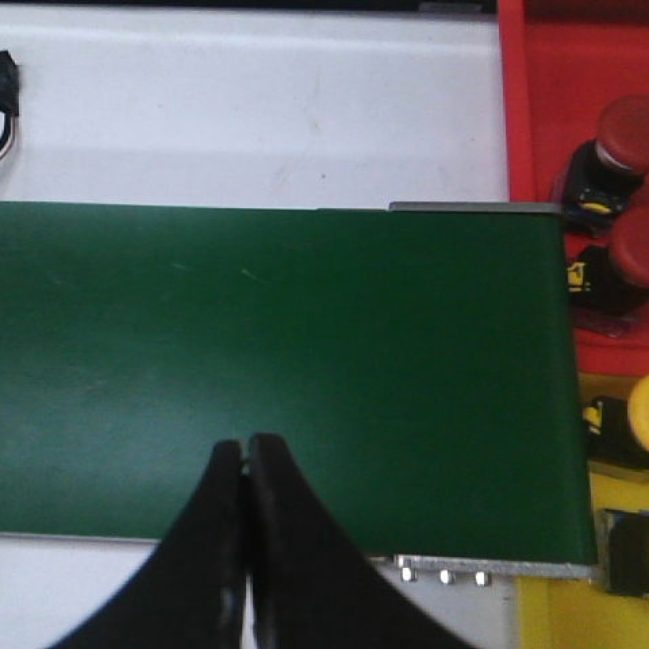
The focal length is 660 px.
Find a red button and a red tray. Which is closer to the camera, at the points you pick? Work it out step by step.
Red button: pixel (638, 131), depth ~ 29.7 cm
Red tray: pixel (576, 54), depth ~ 40.4 cm
Comparison: 29.7 < 40.4
Answer: red button
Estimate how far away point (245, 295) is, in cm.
29.2
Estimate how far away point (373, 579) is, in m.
0.072
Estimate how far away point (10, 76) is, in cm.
41.0
